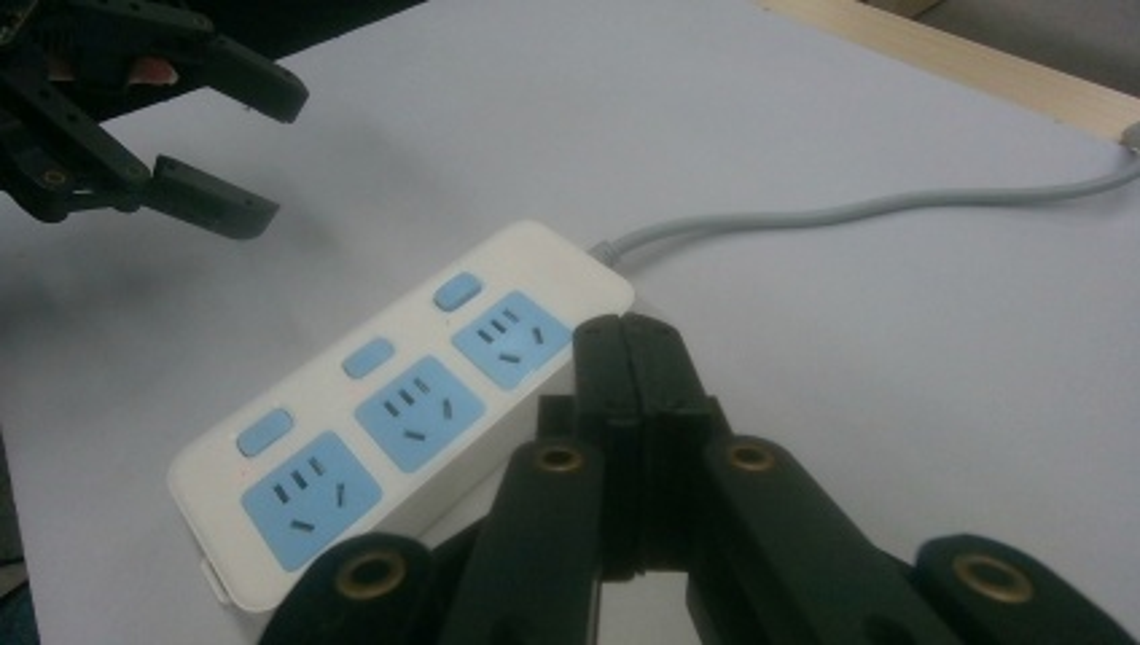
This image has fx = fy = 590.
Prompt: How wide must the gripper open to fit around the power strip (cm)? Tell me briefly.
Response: Just about 7.5 centimeters.

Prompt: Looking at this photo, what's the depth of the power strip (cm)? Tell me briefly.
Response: About 19.1 centimeters from the camera.

